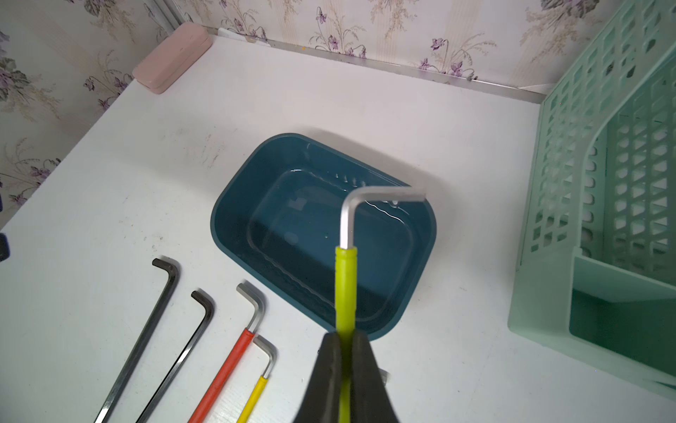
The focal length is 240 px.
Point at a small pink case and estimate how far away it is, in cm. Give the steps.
Pixel: (186, 44)
Edge pixels: (143, 85), (203, 27)
Apparent size = sqrt((203 - 143)^2 + (85 - 27)^2) = 83 px
True size ≈ 16.7 cm
Distance = focal length * true size / apparent size = 240 * 16.7 / 83 = 48.3 cm
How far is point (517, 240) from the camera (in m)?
0.294
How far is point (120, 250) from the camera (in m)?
0.361
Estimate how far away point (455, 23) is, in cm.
38.4
